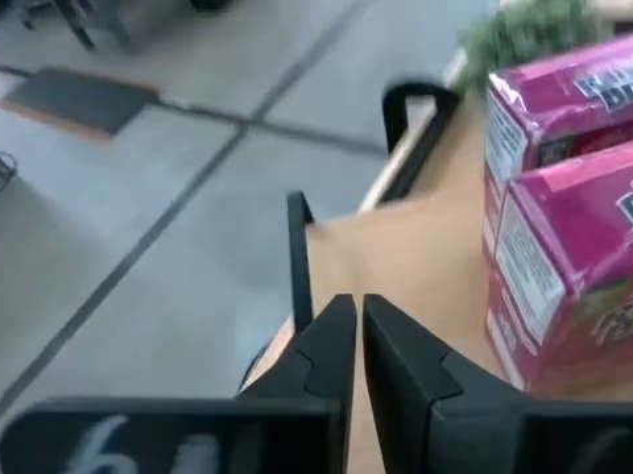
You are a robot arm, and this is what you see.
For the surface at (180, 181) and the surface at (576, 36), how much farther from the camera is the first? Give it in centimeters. Approximately 167 centimetres.
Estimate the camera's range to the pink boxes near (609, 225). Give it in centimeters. Approximately 11 centimetres.
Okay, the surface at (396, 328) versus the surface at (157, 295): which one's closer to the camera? The surface at (396, 328).
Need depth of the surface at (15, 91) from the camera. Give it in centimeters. Approximately 332 centimetres.
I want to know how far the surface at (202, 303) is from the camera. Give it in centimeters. Approximately 159 centimetres.
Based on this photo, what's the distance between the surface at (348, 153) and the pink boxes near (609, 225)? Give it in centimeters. Approximately 179 centimetres.
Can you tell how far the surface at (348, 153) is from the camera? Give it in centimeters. Approximately 186 centimetres.
